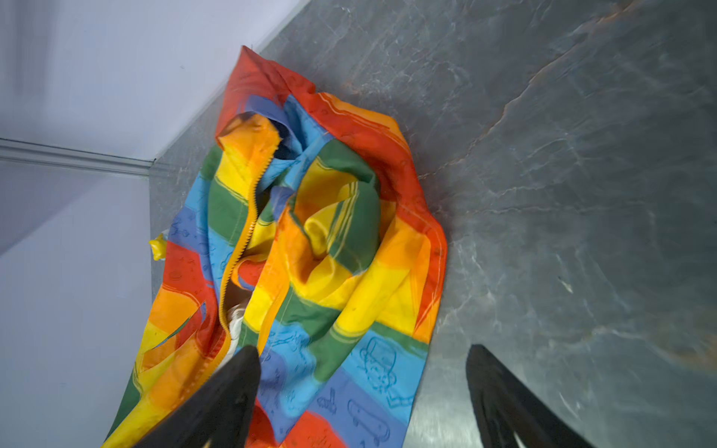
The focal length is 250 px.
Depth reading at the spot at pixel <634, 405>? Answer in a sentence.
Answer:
The distance from the camera to the spot at pixel <634, 405> is 11.6 cm.
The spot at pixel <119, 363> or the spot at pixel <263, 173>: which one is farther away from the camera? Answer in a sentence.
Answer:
In terms of distance to the camera, between the spot at pixel <119, 363> and the spot at pixel <263, 173> the larger belongs to the spot at pixel <119, 363>.
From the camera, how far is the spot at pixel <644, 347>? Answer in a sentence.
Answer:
The spot at pixel <644, 347> lies at roughly 11.4 cm from the camera.
